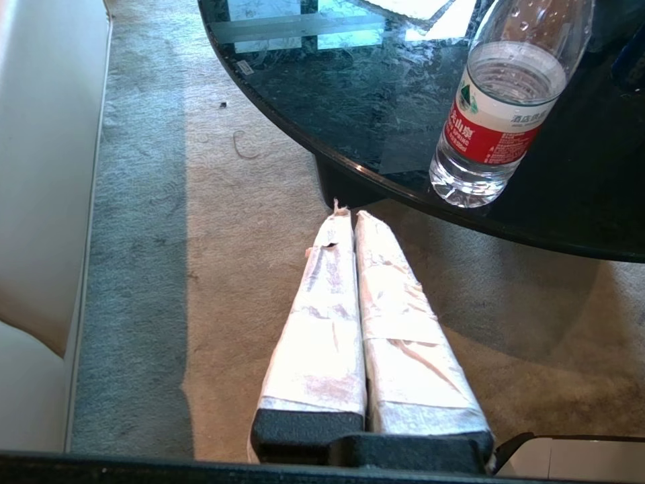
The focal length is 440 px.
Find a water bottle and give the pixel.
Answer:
(502, 107)

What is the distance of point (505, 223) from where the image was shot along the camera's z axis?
1.256 ft

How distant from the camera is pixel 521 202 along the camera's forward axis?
1.293ft

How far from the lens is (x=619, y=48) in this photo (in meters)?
0.513

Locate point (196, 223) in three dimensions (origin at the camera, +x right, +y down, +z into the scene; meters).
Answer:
(-0.260, -0.037, 0.890)

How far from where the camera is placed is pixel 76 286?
605 mm

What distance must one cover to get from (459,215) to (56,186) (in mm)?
519

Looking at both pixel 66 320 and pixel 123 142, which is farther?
pixel 123 142

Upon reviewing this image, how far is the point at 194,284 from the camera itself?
82.0 centimetres

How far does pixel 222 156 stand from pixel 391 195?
66.1 cm

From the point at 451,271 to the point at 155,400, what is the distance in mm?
578

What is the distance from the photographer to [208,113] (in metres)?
1.051

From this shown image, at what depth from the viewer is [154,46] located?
3.877ft

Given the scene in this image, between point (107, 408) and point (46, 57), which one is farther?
point (107, 408)

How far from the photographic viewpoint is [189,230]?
88.0 centimetres

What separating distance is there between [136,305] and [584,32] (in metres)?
0.768

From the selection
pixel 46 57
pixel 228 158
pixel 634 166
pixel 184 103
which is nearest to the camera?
pixel 634 166

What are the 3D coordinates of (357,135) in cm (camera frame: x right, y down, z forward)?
(3.4, -10.4, 43.0)
